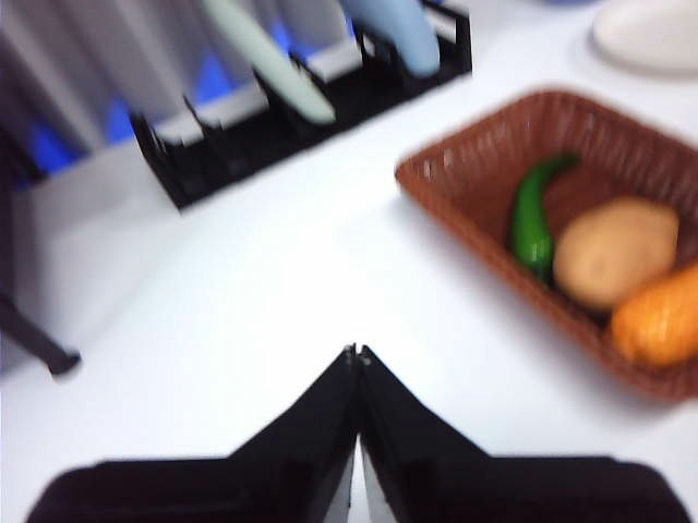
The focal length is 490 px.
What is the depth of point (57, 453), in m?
0.389
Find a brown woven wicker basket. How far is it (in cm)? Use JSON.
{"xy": [464, 179], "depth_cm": 46.6}
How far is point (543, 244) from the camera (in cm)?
37.3
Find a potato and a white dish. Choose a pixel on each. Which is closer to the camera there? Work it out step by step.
Potato: at (618, 244), depth: about 32.1 cm
White dish: at (650, 35), depth: about 60.3 cm
Depths: 32.1 < 60.3
Closer: potato
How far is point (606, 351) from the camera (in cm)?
28.6
